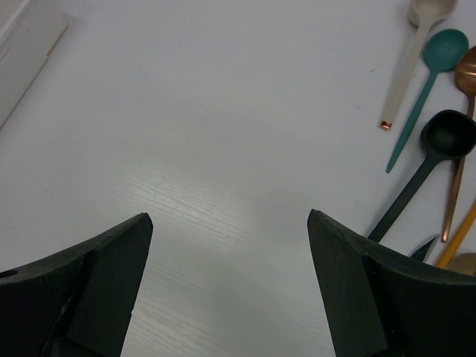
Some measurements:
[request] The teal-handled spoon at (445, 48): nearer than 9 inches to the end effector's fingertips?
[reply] no
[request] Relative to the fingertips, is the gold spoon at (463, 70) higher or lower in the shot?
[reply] higher
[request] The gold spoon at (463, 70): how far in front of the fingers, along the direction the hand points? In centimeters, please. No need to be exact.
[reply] 20 centimeters
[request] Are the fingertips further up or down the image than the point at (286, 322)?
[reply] up
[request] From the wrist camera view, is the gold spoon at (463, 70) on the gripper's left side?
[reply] no
